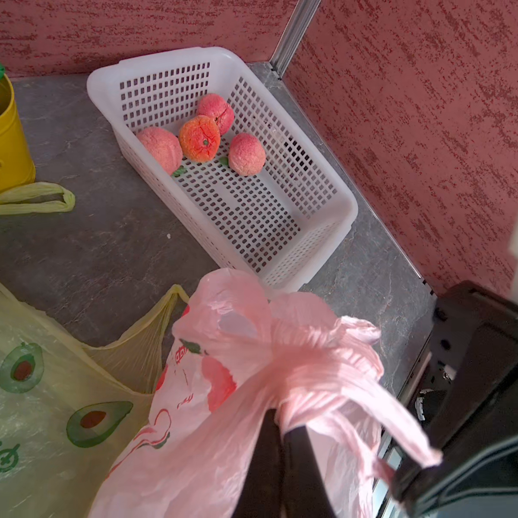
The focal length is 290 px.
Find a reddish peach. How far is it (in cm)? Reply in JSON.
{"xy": [214, 106], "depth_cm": 48.3}
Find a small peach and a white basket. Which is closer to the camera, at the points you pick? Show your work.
Small peach: at (200, 137), depth ~ 44.5 cm
White basket: at (269, 223), depth ~ 51.8 cm
Compare the depths: 44.5 < 51.8
Answer: small peach
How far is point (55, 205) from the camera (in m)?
0.355
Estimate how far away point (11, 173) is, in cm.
31.5
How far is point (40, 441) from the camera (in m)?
0.266
